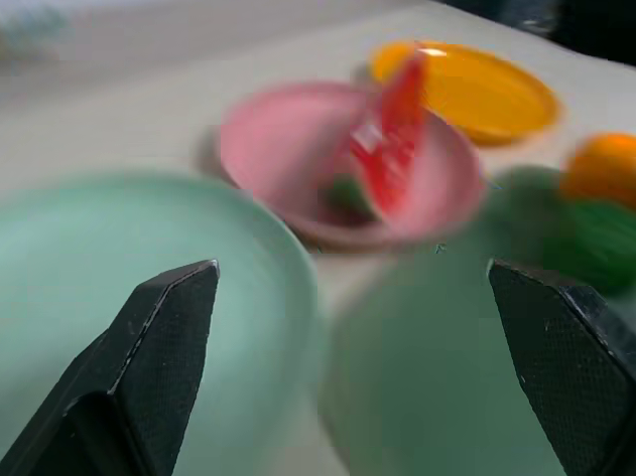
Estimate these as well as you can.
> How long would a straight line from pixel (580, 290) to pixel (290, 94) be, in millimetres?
Around 324 mm, point to point.
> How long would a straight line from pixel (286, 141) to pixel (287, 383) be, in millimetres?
Around 198 mm, point to point.
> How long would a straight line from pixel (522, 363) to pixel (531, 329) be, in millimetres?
Around 9 mm, point to point.
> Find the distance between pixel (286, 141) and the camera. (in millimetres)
I'd estimate 318 mm.
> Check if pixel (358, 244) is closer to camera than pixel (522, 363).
nope
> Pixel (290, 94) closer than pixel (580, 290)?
nope
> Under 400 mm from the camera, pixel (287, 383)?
yep
